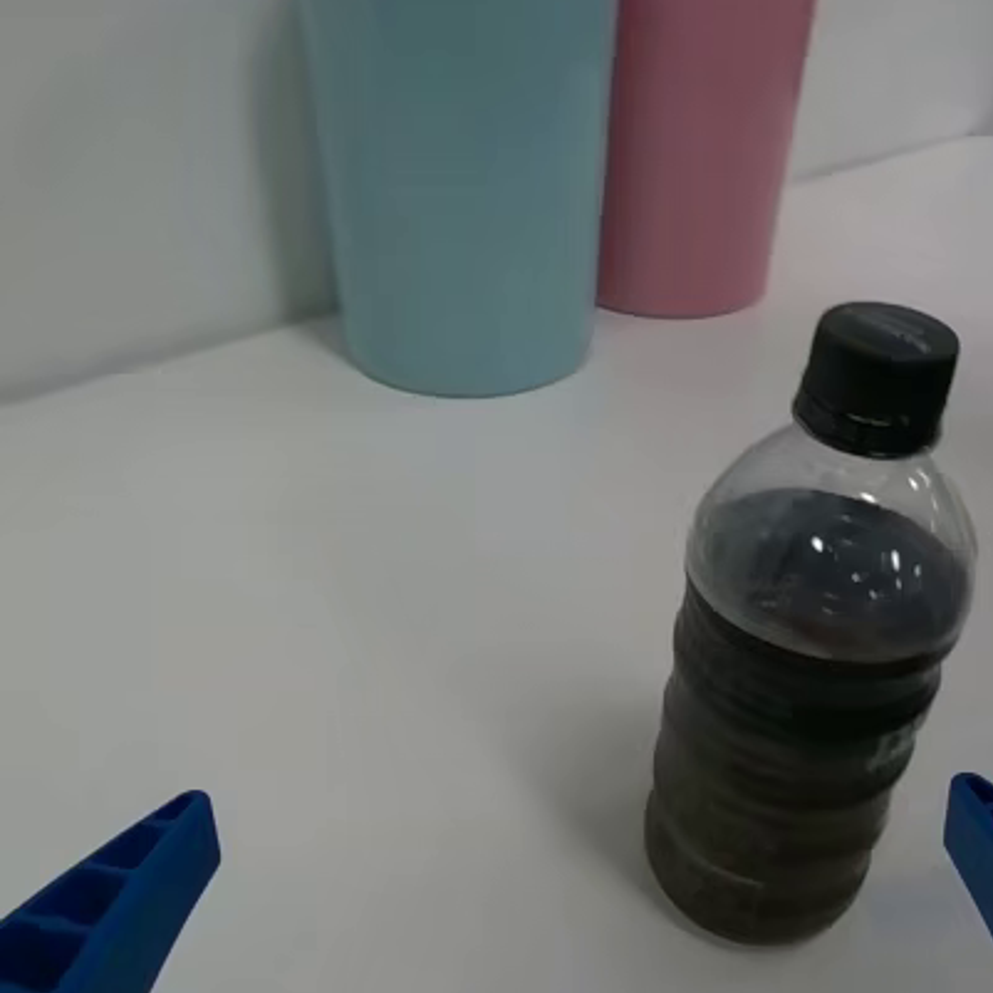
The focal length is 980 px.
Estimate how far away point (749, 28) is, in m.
0.537
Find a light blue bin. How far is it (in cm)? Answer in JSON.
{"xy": [459, 105], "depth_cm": 45.0}
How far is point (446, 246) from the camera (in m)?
0.492
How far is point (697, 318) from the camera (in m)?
0.640
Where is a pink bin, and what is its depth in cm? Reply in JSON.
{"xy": [711, 50], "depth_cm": 53.9}
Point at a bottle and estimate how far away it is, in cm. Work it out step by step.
Position in the image: (815, 622)
Endpoints: (683, 602), (953, 644)
Apparent span = √((953 − 683)² + (644 − 602)²) = 273 px
Physical span ≈ 6.3 cm
Distance = focal length × physical span / apparent span = 980 × 6.3 / 273 = 22.6 cm
